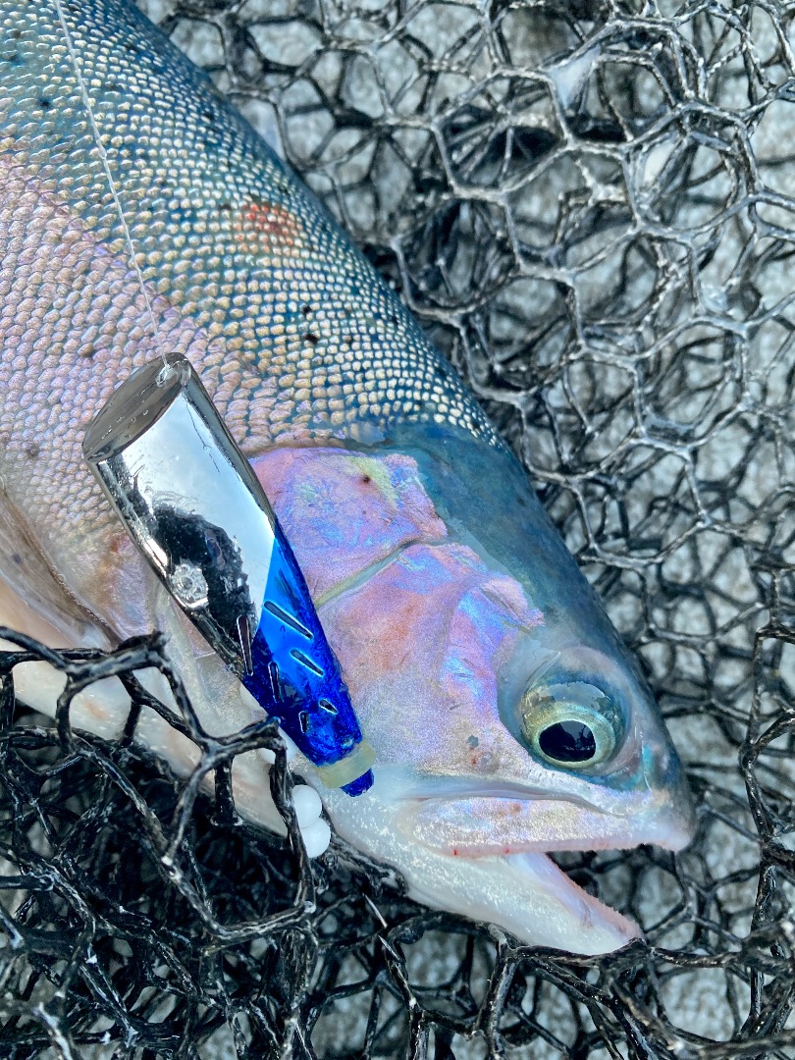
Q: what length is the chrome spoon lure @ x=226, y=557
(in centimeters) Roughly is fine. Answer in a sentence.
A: The estimate for the length of the chrome spoon lure @ x=226, y=557 is 9cm.
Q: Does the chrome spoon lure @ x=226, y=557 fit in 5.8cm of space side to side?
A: yep
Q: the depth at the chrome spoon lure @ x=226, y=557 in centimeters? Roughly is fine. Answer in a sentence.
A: The distance between the camera and the chrome spoon lure @ x=226, y=557 comes out to 25cm.
